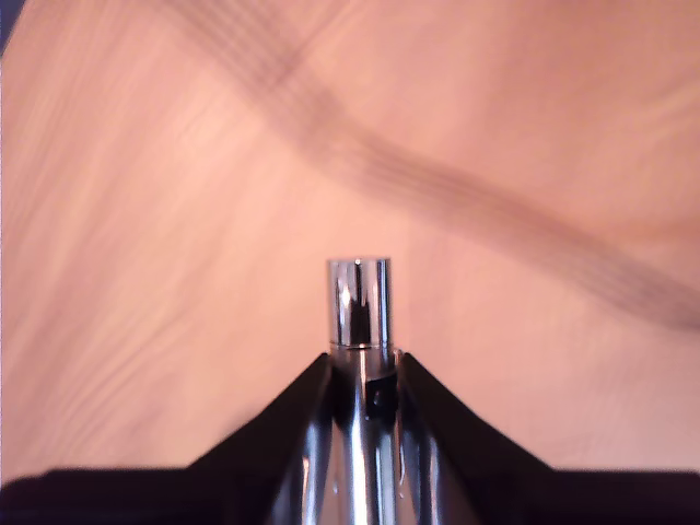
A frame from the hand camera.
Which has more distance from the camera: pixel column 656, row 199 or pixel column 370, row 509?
pixel column 656, row 199

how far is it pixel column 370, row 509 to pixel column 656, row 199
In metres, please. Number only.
0.207

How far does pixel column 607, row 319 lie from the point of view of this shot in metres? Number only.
0.238

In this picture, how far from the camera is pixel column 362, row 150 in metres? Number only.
0.212

